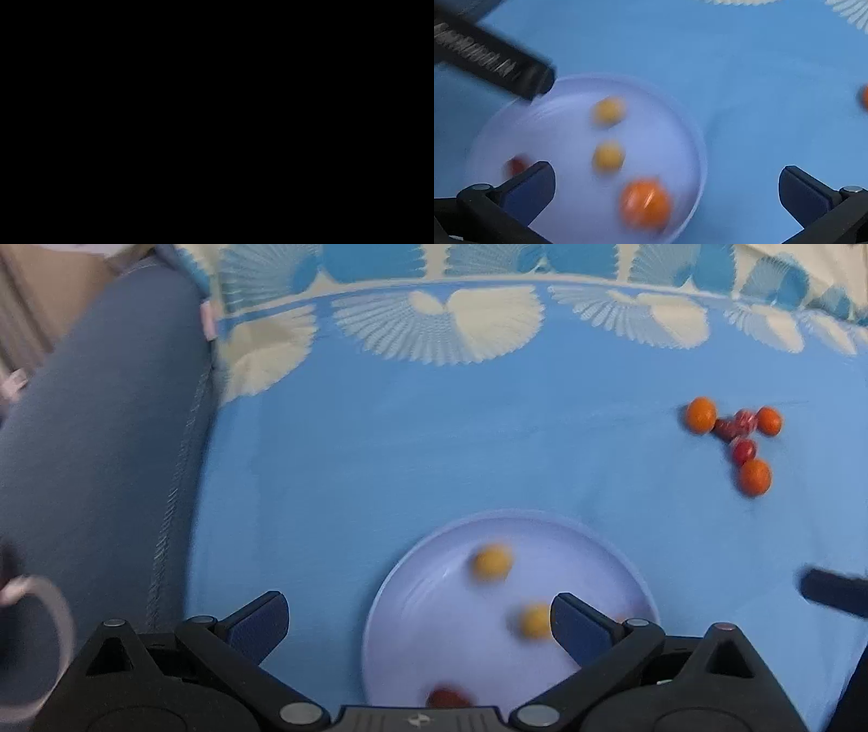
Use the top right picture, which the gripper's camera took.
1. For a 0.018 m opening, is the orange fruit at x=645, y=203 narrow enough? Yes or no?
no
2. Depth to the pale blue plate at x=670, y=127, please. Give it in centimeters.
The depth is 31.3 cm.
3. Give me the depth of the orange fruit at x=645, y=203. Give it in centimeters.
24.1 cm, roughly.
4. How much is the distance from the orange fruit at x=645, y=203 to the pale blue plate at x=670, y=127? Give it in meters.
Close to 0.088 m.
